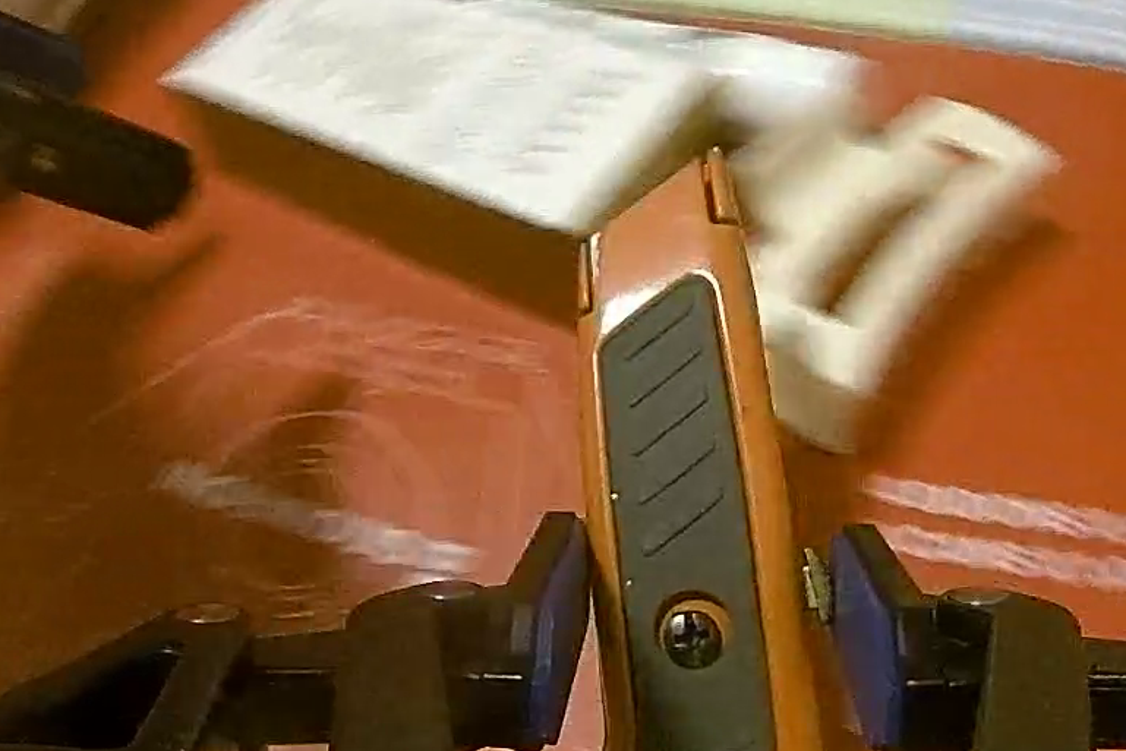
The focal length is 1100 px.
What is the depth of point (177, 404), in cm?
24.3
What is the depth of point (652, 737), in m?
0.12
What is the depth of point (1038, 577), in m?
0.20
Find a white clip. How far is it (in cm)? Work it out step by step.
Position in the image: (945, 179)
Endpoints: (740, 158), (934, 299)
Apparent size = sqrt((934 - 740)^2 + (299 - 158)^2) = 240 px
Real size ≈ 5.0 cm
Distance = focal length * real size / apparent size = 1100 * 5.0 / 240 = 22.9 cm
